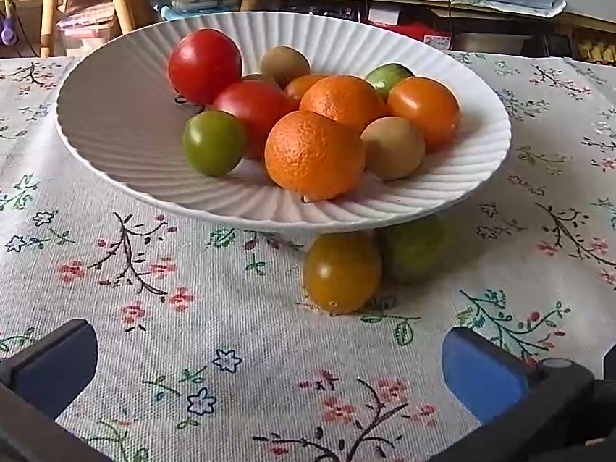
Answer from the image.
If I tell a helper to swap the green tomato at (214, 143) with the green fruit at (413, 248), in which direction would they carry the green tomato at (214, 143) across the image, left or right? right
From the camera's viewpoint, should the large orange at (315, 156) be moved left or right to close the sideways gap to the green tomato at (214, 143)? left
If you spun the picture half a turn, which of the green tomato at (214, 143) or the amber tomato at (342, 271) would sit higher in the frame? the amber tomato
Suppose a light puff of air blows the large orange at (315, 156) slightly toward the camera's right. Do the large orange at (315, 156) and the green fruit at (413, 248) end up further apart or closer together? closer together
